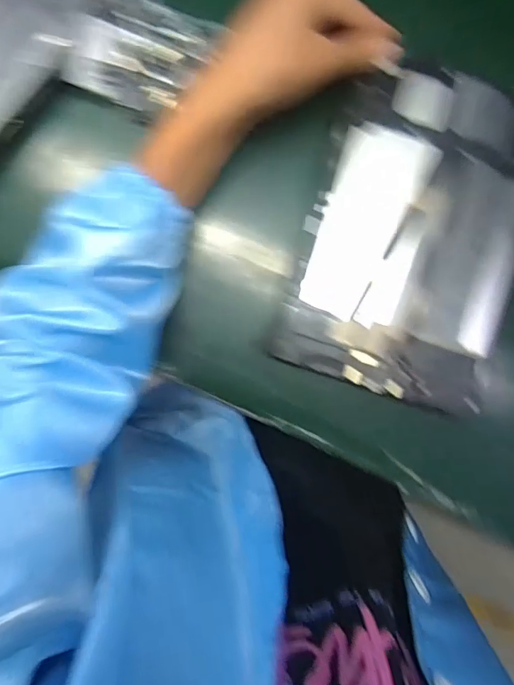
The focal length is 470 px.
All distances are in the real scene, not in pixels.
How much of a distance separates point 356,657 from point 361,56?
14.46 inches

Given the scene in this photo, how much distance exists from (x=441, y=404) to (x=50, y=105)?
14.16 inches

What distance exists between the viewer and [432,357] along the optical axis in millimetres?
336

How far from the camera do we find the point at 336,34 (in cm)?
28.8

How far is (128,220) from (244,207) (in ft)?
0.521

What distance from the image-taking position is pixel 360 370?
0.339 meters

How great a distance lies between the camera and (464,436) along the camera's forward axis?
0.492 m

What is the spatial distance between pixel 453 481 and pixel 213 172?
0.407 metres

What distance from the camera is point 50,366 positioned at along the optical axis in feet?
0.948

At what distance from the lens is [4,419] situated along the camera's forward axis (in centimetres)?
25.7

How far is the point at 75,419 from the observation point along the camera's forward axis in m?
0.284

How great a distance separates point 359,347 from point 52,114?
0.287 metres

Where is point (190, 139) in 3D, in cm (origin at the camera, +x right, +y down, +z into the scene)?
(-4.2, -12.9, 28.5)

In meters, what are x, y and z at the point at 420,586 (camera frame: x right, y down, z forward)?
(0.133, 0.198, 0.404)

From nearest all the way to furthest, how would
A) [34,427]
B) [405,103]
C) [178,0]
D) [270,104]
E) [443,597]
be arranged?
1. [34,427]
2. [270,104]
3. [405,103]
4. [443,597]
5. [178,0]

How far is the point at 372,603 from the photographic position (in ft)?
1.013

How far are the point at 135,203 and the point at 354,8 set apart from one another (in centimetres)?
18.9

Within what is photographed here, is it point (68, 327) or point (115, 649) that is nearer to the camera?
point (115, 649)

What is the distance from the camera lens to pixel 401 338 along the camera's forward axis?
1.108 feet

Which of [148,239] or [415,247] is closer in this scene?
[148,239]

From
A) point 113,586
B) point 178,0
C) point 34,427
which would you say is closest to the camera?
point 113,586

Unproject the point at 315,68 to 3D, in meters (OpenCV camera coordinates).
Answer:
(0.038, -0.179, 0.291)
